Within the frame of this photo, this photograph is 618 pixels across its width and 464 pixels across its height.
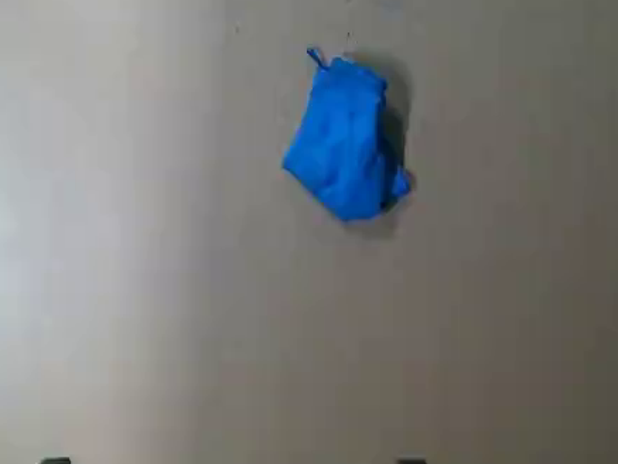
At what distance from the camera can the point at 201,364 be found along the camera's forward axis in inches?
25.32

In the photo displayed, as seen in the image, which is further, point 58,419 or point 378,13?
point 58,419

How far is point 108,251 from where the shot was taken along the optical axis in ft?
2.04

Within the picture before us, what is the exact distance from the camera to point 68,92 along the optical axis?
59.7cm

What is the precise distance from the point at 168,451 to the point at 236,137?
39.3 centimetres

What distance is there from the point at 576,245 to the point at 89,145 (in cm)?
56.2

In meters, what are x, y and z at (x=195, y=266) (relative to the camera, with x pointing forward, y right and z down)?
(0.628, -0.132, 0.041)

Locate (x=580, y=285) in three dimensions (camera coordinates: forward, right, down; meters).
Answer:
(0.651, 0.313, 0.063)

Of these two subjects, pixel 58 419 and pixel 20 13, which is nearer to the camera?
pixel 20 13

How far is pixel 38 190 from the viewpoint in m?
0.61

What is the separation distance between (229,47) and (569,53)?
14.28 inches

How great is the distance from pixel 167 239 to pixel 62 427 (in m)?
0.28

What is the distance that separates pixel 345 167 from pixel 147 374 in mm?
339

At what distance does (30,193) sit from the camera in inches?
23.94

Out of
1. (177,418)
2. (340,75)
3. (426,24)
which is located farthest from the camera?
(177,418)

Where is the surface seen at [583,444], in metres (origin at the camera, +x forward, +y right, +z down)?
(0.678, 0.337, 0.263)

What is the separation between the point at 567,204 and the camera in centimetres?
63.8

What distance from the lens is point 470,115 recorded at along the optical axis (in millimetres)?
621

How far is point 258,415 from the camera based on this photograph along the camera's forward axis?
655 mm

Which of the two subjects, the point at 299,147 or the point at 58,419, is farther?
the point at 58,419

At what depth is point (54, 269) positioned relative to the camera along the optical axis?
620 mm

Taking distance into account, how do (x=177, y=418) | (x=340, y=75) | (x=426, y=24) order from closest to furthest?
(x=340, y=75)
(x=426, y=24)
(x=177, y=418)

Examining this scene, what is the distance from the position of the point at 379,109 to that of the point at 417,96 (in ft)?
0.24
